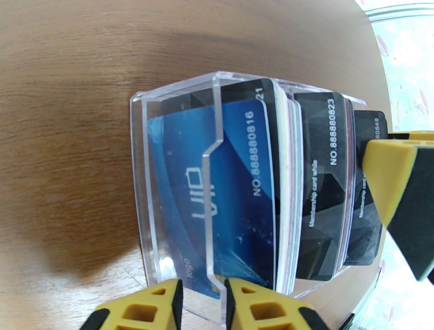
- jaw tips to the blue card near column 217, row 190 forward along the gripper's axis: 0.008m.
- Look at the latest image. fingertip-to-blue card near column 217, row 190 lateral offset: 0.001m right.
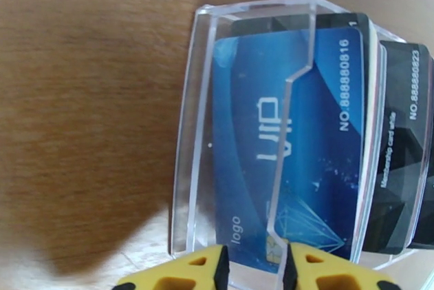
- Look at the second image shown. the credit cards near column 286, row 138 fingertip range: 0.040m.
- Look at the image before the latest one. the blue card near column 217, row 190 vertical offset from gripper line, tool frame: 0.043m up.
